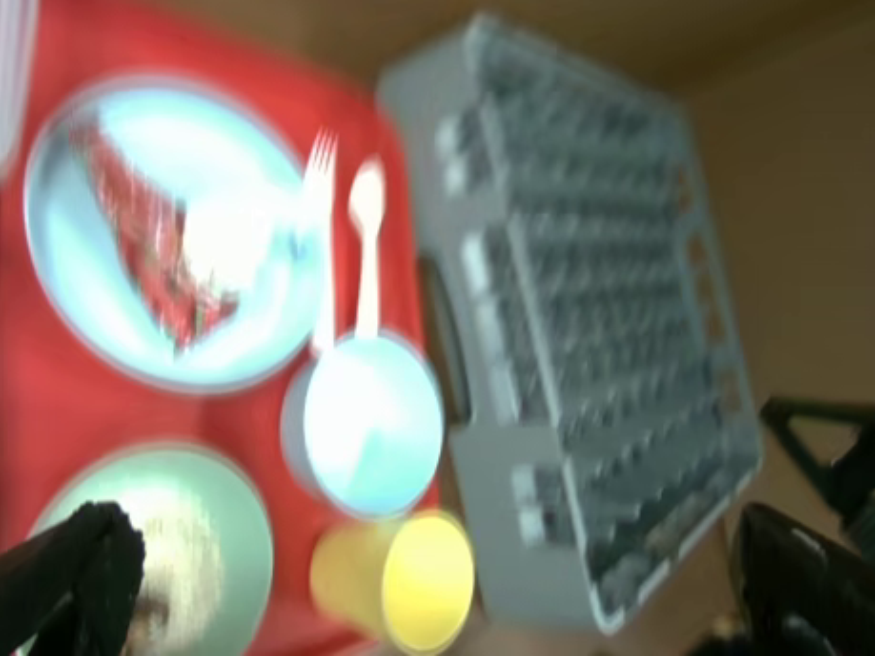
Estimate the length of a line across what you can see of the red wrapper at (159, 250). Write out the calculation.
True size ≈ 12.9 cm
Edge pixels: (87, 124), (207, 332)
Size in pixels = √((207 − 87)² + (332 − 124)²) = 240 px
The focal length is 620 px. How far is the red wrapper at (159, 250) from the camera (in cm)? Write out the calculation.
Depth = focal length × true size ÷ size in pixels = 620 × 12.9 ÷ 240 = 33.3 cm
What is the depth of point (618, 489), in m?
0.638
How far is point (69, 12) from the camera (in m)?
0.351
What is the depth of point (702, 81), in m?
0.939
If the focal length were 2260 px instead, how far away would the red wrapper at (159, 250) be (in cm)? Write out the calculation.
Depth = focal length × true size ÷ size in pixels = 2260 × 12.9 ÷ 240 = 121.5 cm
